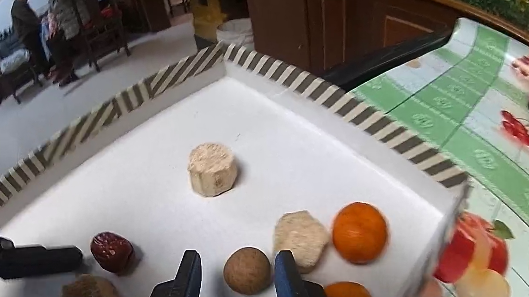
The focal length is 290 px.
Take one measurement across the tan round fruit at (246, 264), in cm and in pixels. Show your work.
Real size ≈ 2.3 cm
Opposite edges: (245, 247), (249, 295)
Size in pixels = √((249 − 245)² + (295 − 247)²) = 48 px
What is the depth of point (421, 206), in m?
0.151
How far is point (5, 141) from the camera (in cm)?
204.4
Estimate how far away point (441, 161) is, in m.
0.133
